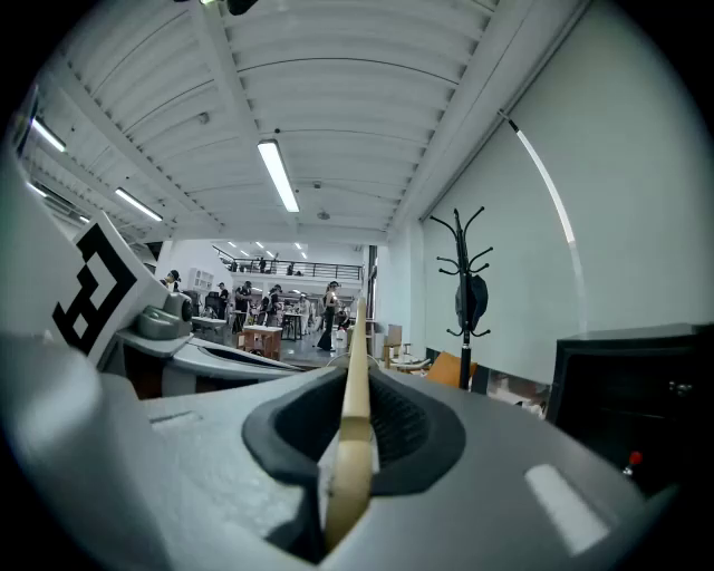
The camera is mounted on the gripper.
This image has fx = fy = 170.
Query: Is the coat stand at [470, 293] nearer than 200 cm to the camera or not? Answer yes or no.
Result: yes
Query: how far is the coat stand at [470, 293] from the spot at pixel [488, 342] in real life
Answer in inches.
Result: 25.1
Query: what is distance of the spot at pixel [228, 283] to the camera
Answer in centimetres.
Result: 457.3
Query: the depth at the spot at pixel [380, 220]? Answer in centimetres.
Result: 314.1
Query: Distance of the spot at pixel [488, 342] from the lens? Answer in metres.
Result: 1.047
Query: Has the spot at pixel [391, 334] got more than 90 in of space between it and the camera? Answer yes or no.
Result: yes
